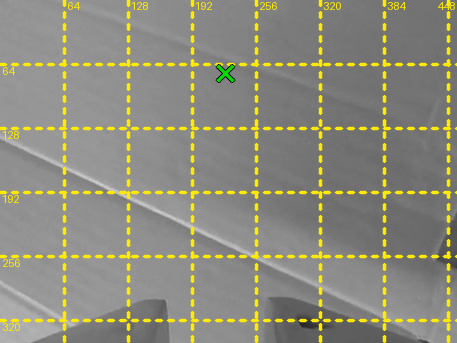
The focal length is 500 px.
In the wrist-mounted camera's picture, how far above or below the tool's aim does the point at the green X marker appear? up: 3.4 cm
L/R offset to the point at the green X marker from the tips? right: 0.3 cm
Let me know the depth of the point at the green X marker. around 11.7 cm
